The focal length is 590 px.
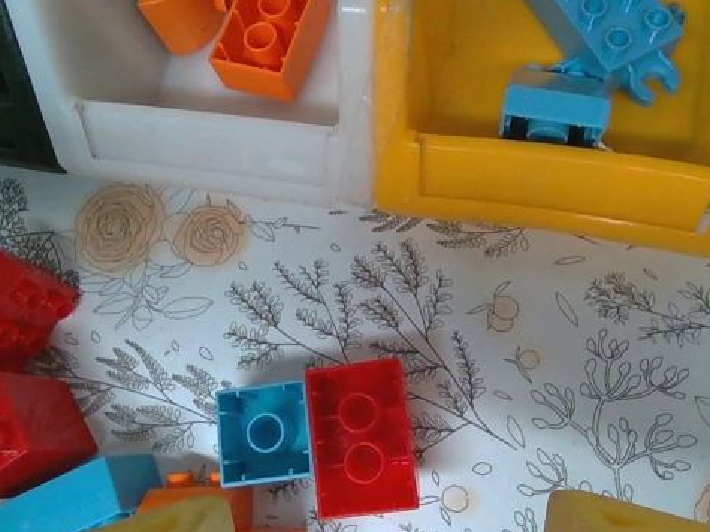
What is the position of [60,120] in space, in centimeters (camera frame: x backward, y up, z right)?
(-21.2, 5.1, -10.3)

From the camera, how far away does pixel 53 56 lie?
0.661ft

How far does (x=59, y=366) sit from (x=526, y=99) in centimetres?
20.1

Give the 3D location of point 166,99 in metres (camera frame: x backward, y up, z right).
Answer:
(-0.260, 0.072, -0.081)

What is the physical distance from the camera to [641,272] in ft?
0.675

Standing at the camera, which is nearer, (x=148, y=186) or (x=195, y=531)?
(x=195, y=531)

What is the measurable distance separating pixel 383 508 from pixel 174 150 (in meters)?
0.140

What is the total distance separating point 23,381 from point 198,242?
0.080 meters

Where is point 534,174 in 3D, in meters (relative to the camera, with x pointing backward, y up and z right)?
(-0.180, 0.028, 0.056)

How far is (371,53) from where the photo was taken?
0.170 meters

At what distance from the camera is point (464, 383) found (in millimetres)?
205

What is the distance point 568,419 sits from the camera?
19.5 cm

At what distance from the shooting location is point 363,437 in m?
0.185

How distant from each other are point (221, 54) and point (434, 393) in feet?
0.509

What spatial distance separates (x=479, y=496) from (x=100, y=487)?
0.124 m

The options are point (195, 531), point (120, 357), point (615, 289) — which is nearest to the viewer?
point (195, 531)

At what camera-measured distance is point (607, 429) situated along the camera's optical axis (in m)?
0.192

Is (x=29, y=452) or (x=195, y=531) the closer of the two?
(x=195, y=531)

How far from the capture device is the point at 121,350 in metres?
0.232

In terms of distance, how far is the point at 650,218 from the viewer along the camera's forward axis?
17.7 centimetres

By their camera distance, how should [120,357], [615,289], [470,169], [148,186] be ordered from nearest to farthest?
[470,169], [615,289], [120,357], [148,186]

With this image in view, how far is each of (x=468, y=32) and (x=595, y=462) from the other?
17.5cm

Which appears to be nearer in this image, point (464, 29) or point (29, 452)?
point (29, 452)
